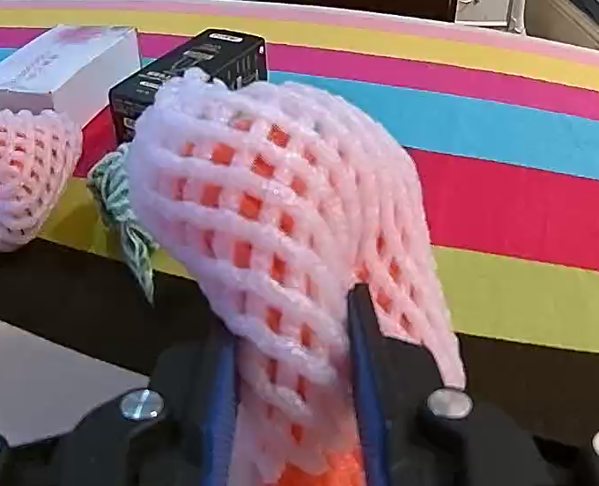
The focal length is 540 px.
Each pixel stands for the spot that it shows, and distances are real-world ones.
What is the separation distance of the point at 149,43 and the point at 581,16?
1.376 meters

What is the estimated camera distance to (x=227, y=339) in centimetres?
10.5

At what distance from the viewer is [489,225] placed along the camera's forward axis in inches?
8.98

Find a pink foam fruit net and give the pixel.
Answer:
[291, 216]

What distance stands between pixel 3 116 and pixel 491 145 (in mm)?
237

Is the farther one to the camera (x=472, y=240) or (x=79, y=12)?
(x=79, y=12)

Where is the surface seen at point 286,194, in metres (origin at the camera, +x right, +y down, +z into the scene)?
(-0.002, -0.010, 0.106)

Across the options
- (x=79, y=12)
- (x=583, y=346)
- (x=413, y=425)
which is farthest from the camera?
(x=79, y=12)

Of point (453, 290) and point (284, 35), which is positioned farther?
point (284, 35)

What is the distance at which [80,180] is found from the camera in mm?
253

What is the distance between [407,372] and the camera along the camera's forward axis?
92mm

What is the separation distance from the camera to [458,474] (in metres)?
0.069

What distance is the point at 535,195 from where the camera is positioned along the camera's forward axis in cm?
24.2

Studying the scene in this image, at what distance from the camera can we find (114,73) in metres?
0.303

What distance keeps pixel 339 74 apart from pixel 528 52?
0.499ft

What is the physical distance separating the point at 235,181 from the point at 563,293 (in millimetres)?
153

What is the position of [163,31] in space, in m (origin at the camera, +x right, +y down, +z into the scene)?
(-0.106, -0.161, 0.388)

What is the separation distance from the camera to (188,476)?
0.234 ft
